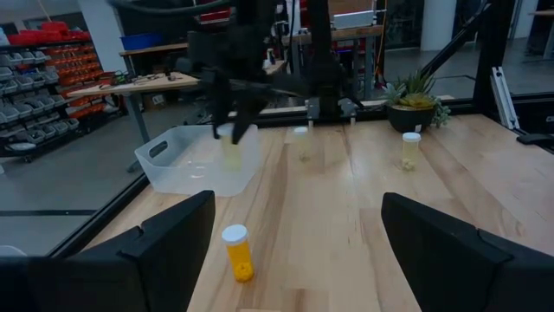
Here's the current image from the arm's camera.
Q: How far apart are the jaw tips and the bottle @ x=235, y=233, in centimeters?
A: approx. 19.3 cm
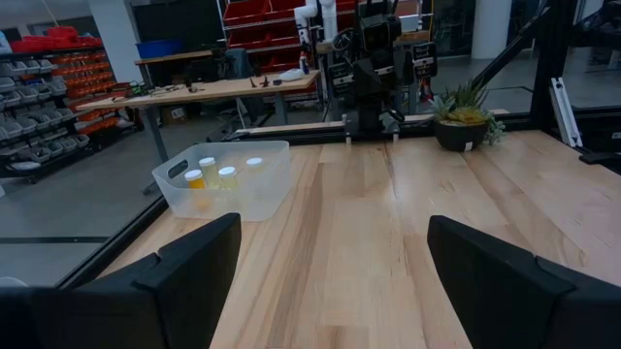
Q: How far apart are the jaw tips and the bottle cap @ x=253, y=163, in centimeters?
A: approx. 41.6 cm
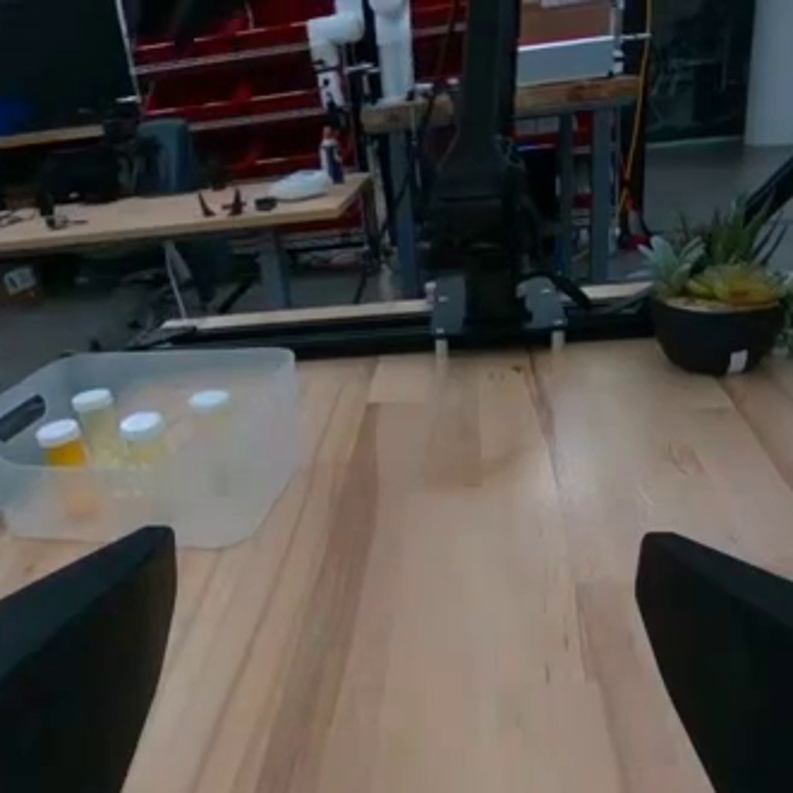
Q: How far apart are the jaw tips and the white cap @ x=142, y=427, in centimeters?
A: approx. 40.1 cm
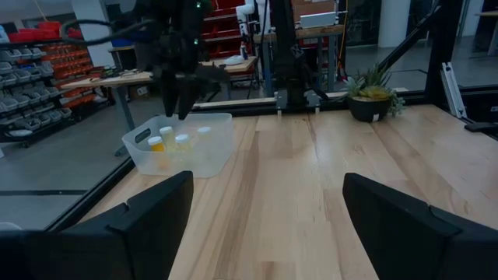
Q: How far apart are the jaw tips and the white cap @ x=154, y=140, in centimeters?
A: approx. 43.8 cm
